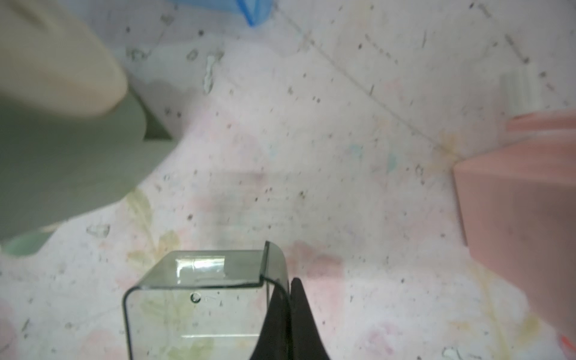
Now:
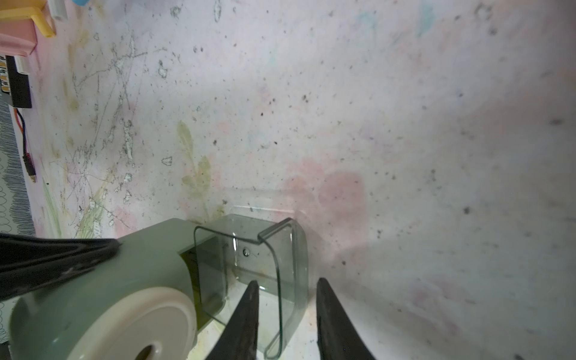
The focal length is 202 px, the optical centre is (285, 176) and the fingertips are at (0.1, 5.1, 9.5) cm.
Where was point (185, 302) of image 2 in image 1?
out of view
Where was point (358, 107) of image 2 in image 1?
[344, 210]
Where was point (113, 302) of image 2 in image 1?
out of view
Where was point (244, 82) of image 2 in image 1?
[237, 165]
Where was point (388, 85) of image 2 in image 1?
[365, 199]
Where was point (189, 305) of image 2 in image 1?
out of view
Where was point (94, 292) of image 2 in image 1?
out of view
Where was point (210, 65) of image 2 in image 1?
[190, 135]
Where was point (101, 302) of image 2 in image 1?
out of view
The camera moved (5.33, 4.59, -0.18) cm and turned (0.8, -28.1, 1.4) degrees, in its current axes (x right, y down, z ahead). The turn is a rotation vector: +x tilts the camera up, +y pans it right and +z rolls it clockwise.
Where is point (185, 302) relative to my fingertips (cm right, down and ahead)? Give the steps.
In image 1: out of view, so can't triangulate
Depth ≈ 10.1 cm
Right of the camera ≈ -5.0 cm
Down from the camera ≈ 5.9 cm
Offset = (right, down, depth) − fingertips = (-5.0, 5.9, 10.1) − (0.1, 5.1, 9.5) = (-5.1, 0.8, 0.6) cm
Between the fingers? no
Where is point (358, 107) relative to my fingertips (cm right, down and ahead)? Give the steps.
In image 1: (344, 210)
Lens distortion: small
With the camera's turn undone = (344, 210) rotated by (-0.8, 28.1, -1.4) degrees = (484, 222)
Disparity in x = 484 − 358 = 126 px
Pixels from centre = 484 − 285 = 199 px
Depth = (focal length × move right − pixels from centre × move ahead) / disparity = (202 × 5.33 − 199 × (-0.18)) / 126 = (1076.66 − (-35.82)) / 126 = 1112.48 / 126 = 8.8 cm
Right of the camera ≈ 3.2 cm
Down from the camera ≈ -2.8 cm
Offset = (right, down, depth) − fingertips = (3.2, -2.8, 8.8) − (0.1, 5.1, 9.5) = (3.1, -7.9, -0.7) cm
Between the fingers? no
